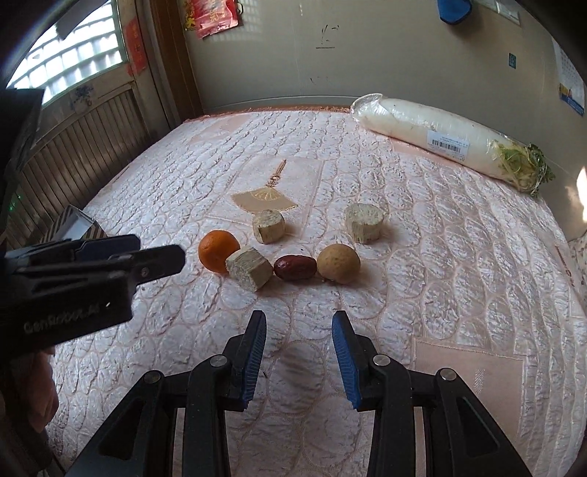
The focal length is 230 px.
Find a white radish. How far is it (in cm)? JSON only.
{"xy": [443, 133], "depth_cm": 21.7}
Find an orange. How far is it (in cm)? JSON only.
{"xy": [219, 244], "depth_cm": 15.4}
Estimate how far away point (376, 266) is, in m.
0.160
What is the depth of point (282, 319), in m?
0.143
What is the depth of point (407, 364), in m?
0.114
